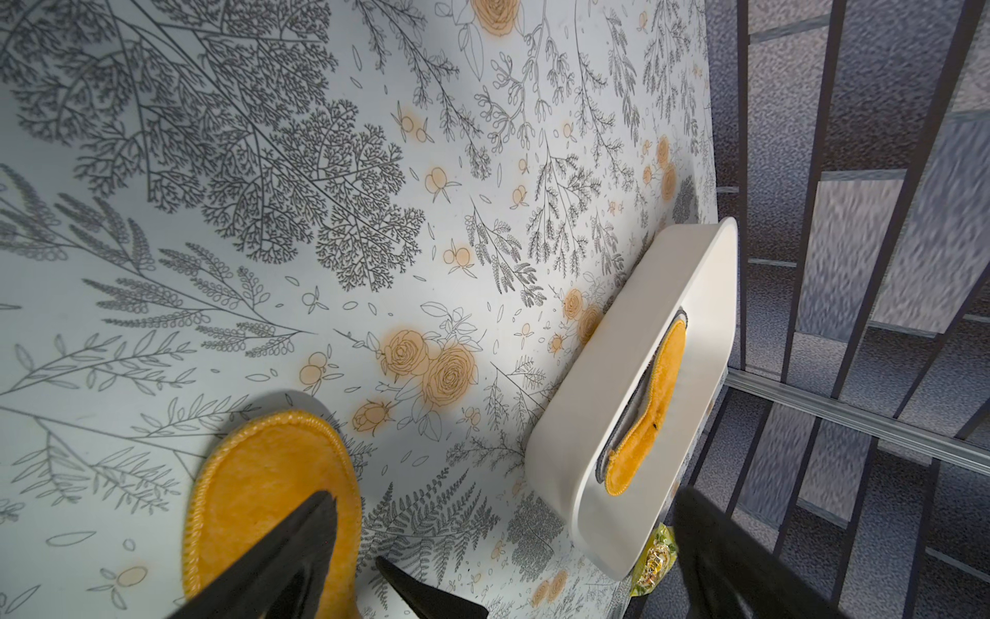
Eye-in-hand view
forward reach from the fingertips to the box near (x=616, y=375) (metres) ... 0.176
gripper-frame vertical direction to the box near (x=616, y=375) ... down
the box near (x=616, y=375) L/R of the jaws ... right
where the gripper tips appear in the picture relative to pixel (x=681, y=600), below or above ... above
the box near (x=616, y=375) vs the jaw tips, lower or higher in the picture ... higher
